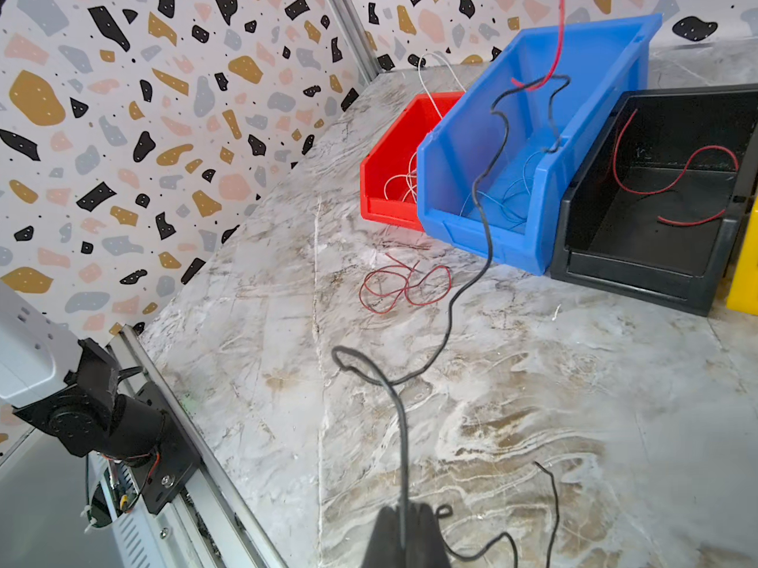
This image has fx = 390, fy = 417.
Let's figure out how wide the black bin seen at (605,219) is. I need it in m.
0.127 m

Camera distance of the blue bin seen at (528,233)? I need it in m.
0.340 m

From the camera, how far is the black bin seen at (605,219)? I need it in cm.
39.3 cm

